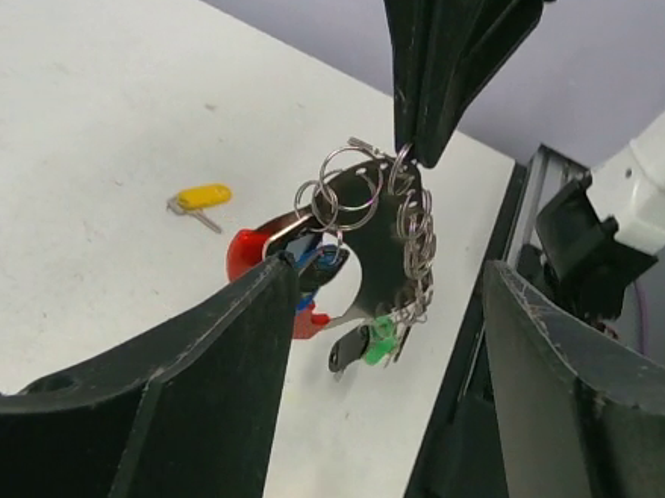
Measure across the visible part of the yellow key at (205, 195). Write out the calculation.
Real size ~ 4.7 cm
Endpoints: (178, 202), (231, 190)
Size in the image = sqrt((231 - 178)**2 + (202 - 190)**2) = 54 px
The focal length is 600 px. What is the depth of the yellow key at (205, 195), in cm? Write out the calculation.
Distance from the camera = focal length * real size / size in the image = 600 * 4.7 / 54 = 52.2 cm
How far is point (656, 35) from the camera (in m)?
0.662
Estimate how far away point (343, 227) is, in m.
0.217
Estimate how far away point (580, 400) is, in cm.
6.6
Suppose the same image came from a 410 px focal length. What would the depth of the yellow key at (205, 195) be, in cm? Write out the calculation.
Distance from the camera = focal length * real size / size in the image = 410 * 4.7 / 54 = 35.7 cm
